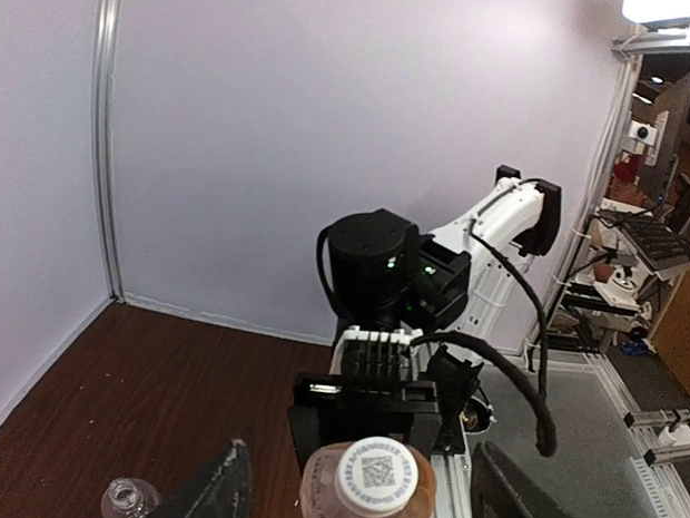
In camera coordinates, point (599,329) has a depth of 121 centimetres.
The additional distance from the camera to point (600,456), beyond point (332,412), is 31 centimetres.
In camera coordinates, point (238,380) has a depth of 64 centimetres.
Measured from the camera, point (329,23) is 57 centimetres away.
